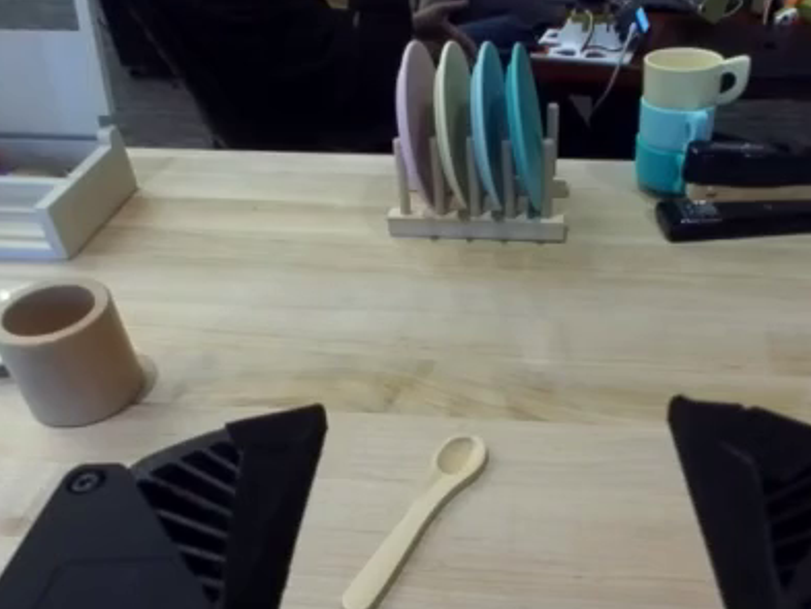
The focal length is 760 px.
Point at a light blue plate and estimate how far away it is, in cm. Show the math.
Position in the image: (521, 91)
Opposite edges: (519, 44), (530, 211)
Size in the image = sqrt((530 - 519)^2 + (211 - 44)^2) = 167 px
True size ≈ 10.8 cm
Depth = focal length * true size / size in the image = 760 * 10.8 / 167 = 49.1 cm
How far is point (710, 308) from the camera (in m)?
0.48
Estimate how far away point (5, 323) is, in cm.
38.4
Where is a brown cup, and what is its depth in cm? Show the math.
Position in the image: (54, 329)
Opposite edges: (35, 285), (102, 420)
Size in the image = sqrt((102 - 35)^2 + (420 - 285)^2) = 151 px
True size ≈ 8.0 cm
Depth = focal length * true size / size in the image = 760 * 8.0 / 151 = 40.3 cm
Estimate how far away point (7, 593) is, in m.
0.11
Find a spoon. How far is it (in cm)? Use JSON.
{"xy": [463, 455], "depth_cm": 38.3}
